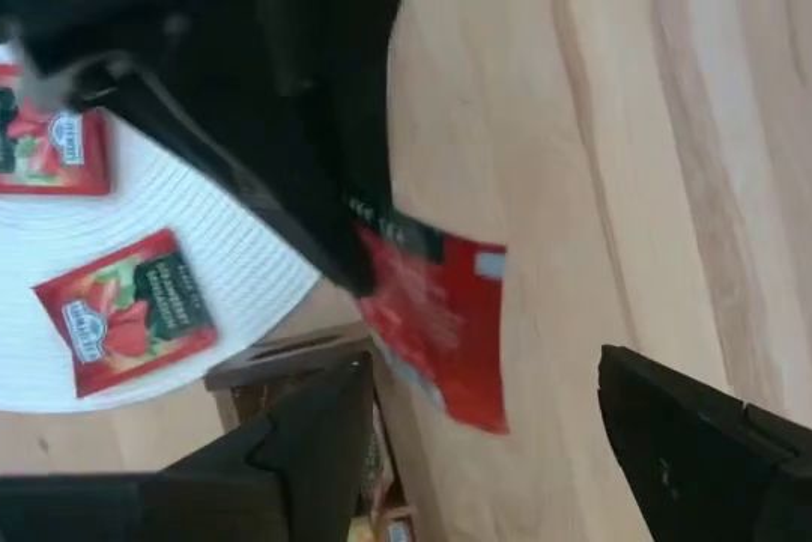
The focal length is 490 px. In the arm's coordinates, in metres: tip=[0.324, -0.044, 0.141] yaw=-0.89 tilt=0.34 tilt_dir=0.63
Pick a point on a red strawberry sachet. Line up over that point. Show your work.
Red strawberry sachet: pixel (127, 310)
Where the gripper would land: (481, 361)
Error right in the picture ≈ -0.172 m
Error up in the picture ≈ 0.000 m
Picture right, in the arm's axes = (cos(yaw), sin(yaw)) = (cos(-0.89), sin(-0.89)) = (0.629, -0.777)
Picture up, in the arm's axes = (-sin(yaw), cos(yaw)) = (0.777, 0.629)
Move = error right × picture right + error up × picture up = -0.172 × (0.629, -0.777) + 0.000 × (0.777, 0.629) = (-0.108, 0.134) m
Target = tip + move = (0.324, -0.044) + (-0.108, 0.134) = (0.216, 0.090) m
Length of the move = √((-0.108)² + 0.134²) = 0.172 m
Lined up before moving (within 0.02 m)? 0.172 ≥ 0.02, so no
